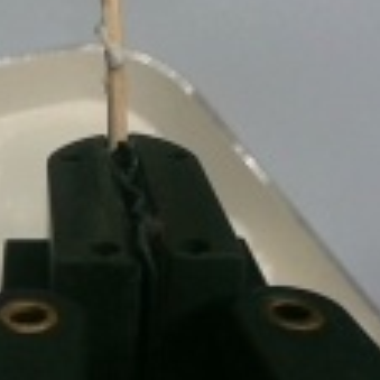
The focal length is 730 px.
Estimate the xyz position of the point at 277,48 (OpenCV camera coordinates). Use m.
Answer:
(0.034, -0.058, 0.310)

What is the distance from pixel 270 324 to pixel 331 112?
0.23 metres

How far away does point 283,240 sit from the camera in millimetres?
221

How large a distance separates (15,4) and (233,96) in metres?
0.09

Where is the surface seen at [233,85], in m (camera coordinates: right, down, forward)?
(0.015, -0.039, 0.284)

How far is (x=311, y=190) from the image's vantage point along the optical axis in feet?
0.86

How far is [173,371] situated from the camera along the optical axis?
0.270 ft

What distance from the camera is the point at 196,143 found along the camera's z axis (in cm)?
23.7

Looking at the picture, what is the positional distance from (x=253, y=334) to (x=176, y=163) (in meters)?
0.03

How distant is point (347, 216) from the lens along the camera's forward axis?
26.2cm

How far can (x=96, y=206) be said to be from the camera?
0.09m

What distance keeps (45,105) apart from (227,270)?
16.4 centimetres

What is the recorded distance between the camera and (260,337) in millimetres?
73

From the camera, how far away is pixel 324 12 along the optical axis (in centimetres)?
34.3

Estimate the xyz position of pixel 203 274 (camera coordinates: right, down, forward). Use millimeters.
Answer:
(1, 9, 80)

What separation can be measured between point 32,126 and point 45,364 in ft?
0.55

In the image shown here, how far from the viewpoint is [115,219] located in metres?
0.09
